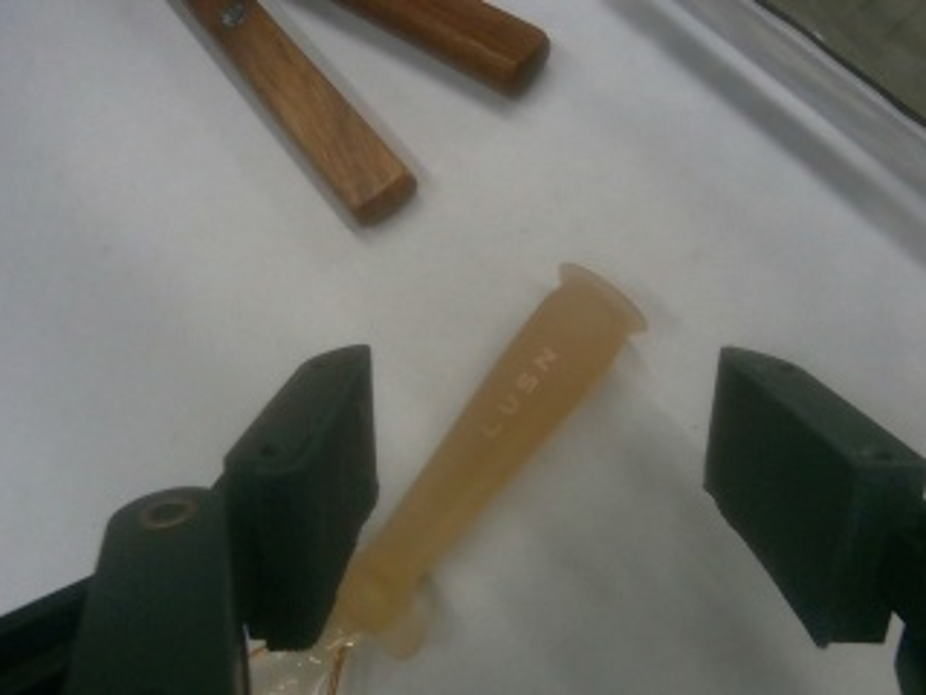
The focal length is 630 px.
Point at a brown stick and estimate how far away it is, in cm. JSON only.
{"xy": [368, 178], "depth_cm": 13.5}
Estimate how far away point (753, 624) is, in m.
0.118
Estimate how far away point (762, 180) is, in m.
0.137
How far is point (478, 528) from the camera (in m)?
0.126
